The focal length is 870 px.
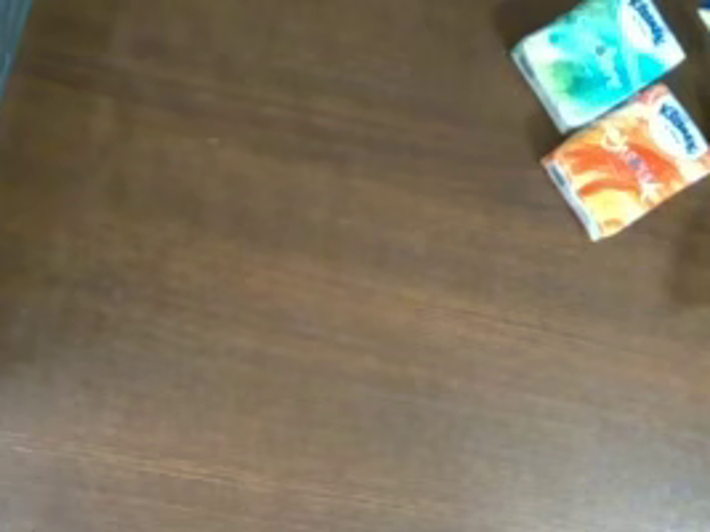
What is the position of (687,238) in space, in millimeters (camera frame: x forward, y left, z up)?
(465, -184, 15)

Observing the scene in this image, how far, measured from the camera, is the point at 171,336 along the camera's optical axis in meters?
0.449

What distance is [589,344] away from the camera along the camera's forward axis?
0.463m

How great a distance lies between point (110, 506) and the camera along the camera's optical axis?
450 mm

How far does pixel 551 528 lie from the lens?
0.463m

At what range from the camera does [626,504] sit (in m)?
0.465

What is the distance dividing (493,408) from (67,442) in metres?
0.216

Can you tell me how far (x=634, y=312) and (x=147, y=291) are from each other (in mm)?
257

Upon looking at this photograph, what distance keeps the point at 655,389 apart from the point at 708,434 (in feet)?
0.129

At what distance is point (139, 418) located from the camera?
1.475 feet

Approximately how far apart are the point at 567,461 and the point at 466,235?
5.20 inches

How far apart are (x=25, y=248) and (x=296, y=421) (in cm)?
16.1

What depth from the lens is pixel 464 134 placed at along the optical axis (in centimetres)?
45.6

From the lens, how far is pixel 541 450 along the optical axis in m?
0.462

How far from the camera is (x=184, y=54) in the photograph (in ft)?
1.464

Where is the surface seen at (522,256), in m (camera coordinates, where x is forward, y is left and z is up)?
(0.459, -0.090, 0.005)

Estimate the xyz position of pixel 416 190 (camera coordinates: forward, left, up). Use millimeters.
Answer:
(455, -33, 40)

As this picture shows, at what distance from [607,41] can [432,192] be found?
0.121 m
